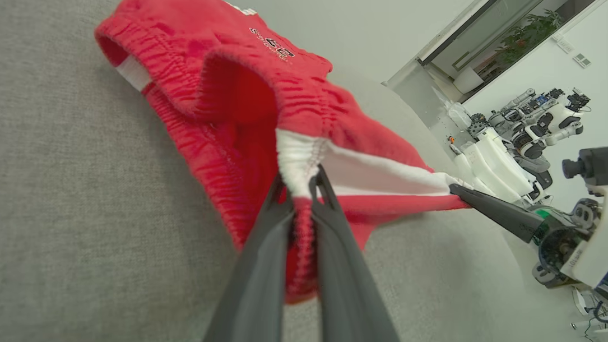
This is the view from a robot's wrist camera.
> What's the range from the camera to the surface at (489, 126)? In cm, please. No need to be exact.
The surface at (489, 126) sits about 308 centimeters away.
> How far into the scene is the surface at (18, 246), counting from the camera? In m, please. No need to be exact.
Depth: 0.09 meters.
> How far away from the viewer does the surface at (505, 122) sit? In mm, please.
Somewhere near 3068 millimeters.
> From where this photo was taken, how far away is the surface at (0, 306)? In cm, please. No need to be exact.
8 centimeters from the camera.
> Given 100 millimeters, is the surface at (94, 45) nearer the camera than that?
No.
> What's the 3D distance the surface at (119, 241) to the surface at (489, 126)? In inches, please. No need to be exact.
It comes to 146 inches.
